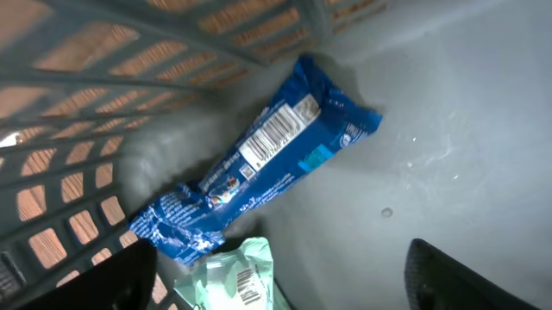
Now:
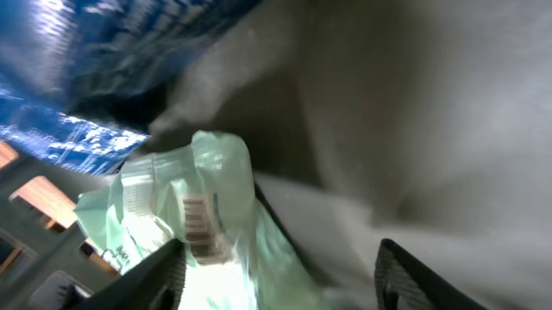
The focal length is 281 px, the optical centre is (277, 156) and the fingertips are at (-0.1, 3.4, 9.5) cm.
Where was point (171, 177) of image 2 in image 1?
[231, 262]
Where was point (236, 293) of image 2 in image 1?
out of view
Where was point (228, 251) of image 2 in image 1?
[264, 297]
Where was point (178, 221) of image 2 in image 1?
[234, 284]
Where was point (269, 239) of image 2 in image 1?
[276, 298]
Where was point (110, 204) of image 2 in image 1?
[197, 280]
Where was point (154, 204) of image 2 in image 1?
[223, 273]
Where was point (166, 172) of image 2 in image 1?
[228, 261]
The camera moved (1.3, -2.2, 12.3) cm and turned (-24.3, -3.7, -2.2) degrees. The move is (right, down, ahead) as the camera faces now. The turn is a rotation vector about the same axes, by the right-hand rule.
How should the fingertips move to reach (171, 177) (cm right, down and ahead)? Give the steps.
Same point in image 1: (231, 262)
Lens distortion: small
Corrected for the turn = (231, 262) rotated by (24.3, 3.7, 2.2) degrees = (250, 136)
Disparity in x = 250 - 171 = 79 px
Pixels from centre = 250 - 277 = -27 px
Depth = (focal length · move right - pixels from centre · move ahead) / disparity = (281 · 1.3 - (-27) · 12.3) / 79 = (365.3 - (-332.1)) / 79 = 697.4 / 79 = 8.8 cm
Right of the camera = (x - centre x) · depth / focal length = (171 - 277) · 8.8 / 281 = -3.3 cm
Down from the camera = (y - centre y) · depth / focal length = (177 - 156) · 8.8 / 281 = 0.7 cm
Offset = (right, down, depth) - fingertips = (-3.3, 0.7, 8.8) - (-0.1, 3.4, 9.5) = (-3.2, -2.7, -0.7) cm
Would the fingertips close on that exact spot? no
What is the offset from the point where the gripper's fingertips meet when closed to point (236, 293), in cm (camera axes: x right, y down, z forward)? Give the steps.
Same point in image 1: out of view, so can't triangulate
Estimated depth ≈ 9.2 cm
Right of the camera = (x - centre x) · depth / focal length = (236 - 277) · 9.2 / 281 = -1.3 cm
Down from the camera = (y - centre y) · depth / focal length = (293 - 156) · 9.2 / 281 = 4.5 cm
Offset = (right, down, depth) - fingertips = (-1.3, 4.5, 9.2) - (-0.1, 3.4, 9.5) = (-1.2, 1.1, -0.3) cm
Would the fingertips close on that exact spot? yes
